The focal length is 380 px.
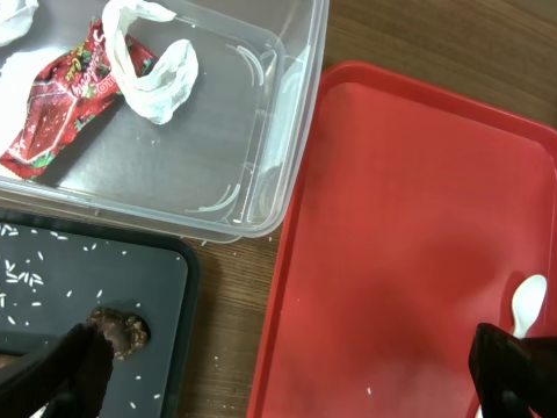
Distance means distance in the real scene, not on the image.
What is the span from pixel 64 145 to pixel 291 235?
0.182m

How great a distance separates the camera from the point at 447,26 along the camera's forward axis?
384 mm

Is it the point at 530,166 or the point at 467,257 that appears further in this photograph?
the point at 530,166

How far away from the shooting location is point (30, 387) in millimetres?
70

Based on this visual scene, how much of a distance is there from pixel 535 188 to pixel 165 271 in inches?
14.68

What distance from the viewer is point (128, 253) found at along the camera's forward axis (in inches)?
11.39

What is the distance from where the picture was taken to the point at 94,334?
0.091 m

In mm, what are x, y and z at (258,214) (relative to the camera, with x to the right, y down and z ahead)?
(-16, 4, 305)

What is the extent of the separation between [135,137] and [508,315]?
1.240 feet

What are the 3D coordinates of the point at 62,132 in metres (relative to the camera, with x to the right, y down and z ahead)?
(-0.154, -0.054, 0.272)

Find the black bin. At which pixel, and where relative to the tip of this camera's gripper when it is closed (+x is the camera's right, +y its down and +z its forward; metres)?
[57, 303], offset (-0.162, 0.034, 0.180)

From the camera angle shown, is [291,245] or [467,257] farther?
[467,257]

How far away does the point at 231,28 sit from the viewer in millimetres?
324

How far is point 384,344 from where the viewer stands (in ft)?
1.072

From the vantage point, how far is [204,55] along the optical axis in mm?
318

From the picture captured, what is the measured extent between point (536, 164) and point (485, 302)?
0.158 metres

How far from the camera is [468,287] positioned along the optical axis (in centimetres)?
35.1

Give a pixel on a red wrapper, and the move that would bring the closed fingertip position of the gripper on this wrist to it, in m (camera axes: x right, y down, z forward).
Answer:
(65, 99), offset (-0.156, -0.113, 0.180)

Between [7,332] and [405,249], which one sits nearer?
[7,332]
